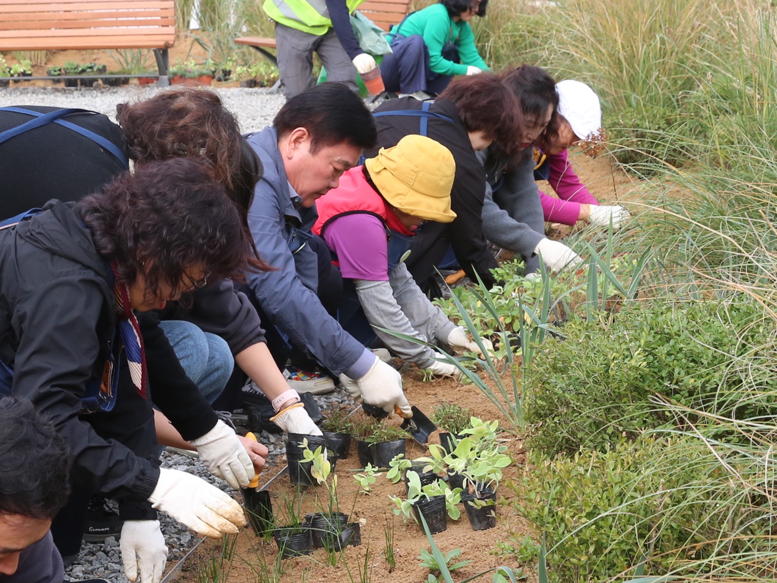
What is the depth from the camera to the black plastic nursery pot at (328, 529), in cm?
339.6
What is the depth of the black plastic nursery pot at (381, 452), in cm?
392.8
